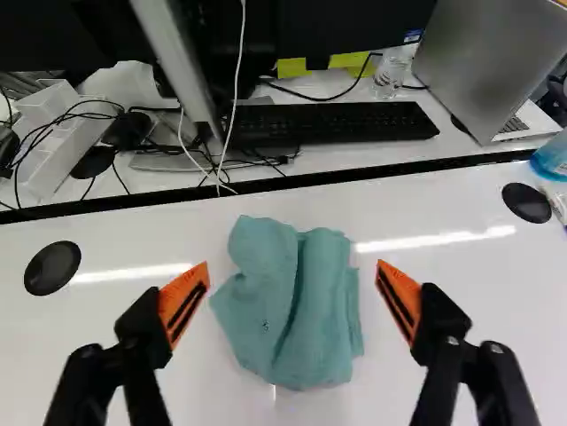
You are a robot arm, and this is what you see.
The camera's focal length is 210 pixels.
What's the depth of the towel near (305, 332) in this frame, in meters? 0.261 m.
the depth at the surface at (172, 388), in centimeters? 25.2 cm.
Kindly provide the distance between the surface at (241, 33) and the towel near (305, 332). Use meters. 0.422 m.
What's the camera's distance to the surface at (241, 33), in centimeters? 30.4 cm.
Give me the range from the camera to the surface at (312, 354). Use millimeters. 252 mm.
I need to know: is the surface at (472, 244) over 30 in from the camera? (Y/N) N.
